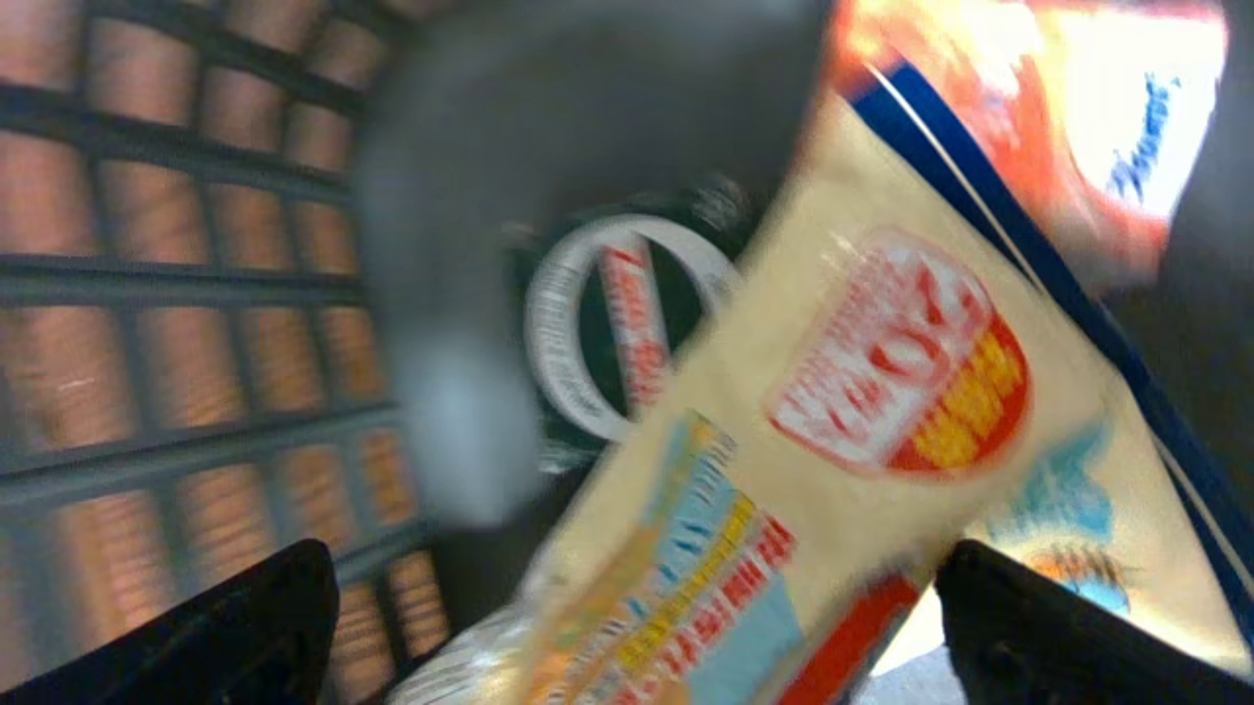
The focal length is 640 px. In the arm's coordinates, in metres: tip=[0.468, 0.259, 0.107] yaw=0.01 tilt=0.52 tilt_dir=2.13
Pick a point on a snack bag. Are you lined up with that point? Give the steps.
Snack bag: pixel (1072, 79)
Going straight down, the gripper lands at: (662, 535)
Error right in the image ≈ 0.077 m
Error up in the image ≈ 0.091 m
Image right, in the arm's axes = (cos(yaw), sin(yaw)) = (cos(0.01), sin(0.01)) = (1.000, 0.010)
Image up, in the arm's axes = (-sin(yaw), cos(yaw)) = (-0.010, 1.000)
Move = error right · image right + error up · image up = 0.077 · (1.000, 0.010) + 0.091 · (-0.010, 1.000) = (0.076, 0.092) m
New position = tip + move = (0.468, 0.259) + (0.076, 0.092) = (0.544, 0.351) m
Distance to move = √(0.076² + 0.092²) = 0.119 m
Lined up (within 0.02 m)? 0.119 ≥ 0.02, so no
